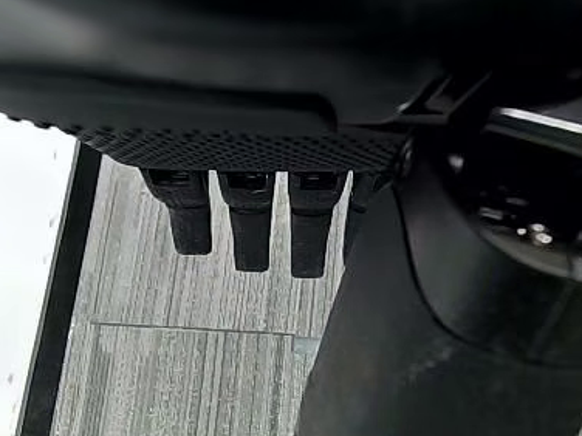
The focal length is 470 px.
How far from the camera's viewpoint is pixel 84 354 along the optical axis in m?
0.640

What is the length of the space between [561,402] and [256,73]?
2.60 inches

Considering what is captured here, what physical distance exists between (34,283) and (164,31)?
2.213 feet

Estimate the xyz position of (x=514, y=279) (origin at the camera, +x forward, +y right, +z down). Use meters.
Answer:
(0.063, 0.030, 0.008)

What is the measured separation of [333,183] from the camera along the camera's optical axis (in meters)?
0.116

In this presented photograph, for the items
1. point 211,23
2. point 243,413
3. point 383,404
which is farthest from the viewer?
point 243,413

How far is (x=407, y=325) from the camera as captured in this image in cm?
7.6

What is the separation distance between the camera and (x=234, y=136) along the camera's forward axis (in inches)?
3.31

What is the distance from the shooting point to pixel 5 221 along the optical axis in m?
0.599

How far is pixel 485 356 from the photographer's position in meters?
0.070

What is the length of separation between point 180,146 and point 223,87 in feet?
0.085

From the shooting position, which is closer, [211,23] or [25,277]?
[211,23]

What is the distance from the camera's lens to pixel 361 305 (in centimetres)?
8.6

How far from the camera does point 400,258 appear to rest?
2.95 inches

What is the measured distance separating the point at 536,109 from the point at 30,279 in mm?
689

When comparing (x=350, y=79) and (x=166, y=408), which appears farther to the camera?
(x=166, y=408)

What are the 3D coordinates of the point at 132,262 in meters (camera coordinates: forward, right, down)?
(0.660, -0.224, 0.062)

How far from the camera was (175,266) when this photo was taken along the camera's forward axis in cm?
64.0

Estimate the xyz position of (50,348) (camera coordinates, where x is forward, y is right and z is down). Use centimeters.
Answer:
(63.6, -33.0, 17.9)

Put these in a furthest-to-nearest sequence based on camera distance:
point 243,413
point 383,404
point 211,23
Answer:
point 243,413
point 383,404
point 211,23

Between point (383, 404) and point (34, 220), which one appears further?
point (34, 220)

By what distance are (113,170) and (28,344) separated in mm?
270
